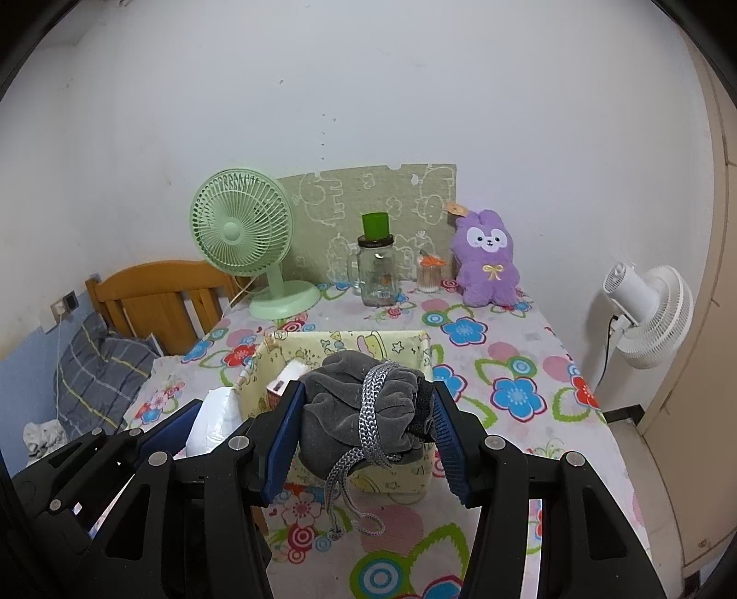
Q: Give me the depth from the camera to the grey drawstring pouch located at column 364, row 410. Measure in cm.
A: About 9.5 cm
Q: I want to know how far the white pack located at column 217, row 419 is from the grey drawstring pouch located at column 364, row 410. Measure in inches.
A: About 3.0 in
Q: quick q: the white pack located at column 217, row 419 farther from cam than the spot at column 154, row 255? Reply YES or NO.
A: NO
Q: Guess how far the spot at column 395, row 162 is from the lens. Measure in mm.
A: About 566 mm
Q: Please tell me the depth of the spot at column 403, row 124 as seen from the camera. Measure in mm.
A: About 518 mm
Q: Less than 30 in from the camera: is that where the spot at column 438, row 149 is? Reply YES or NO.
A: YES
